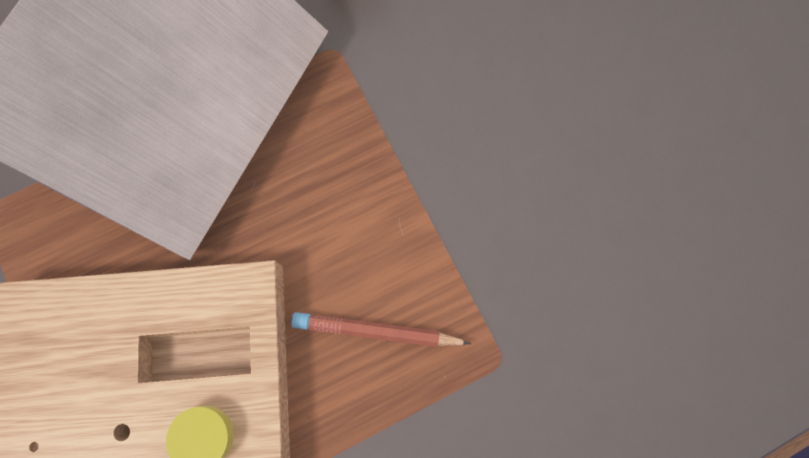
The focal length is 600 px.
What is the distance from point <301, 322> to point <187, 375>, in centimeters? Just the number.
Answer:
7
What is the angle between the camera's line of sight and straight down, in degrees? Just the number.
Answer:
13
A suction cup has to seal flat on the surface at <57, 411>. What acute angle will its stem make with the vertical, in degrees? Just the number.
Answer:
0
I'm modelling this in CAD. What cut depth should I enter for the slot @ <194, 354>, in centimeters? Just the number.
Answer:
2
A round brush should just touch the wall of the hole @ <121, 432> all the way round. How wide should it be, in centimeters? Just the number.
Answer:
1
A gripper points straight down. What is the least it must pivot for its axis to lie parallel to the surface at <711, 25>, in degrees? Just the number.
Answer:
90
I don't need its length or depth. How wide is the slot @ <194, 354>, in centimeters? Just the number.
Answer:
3
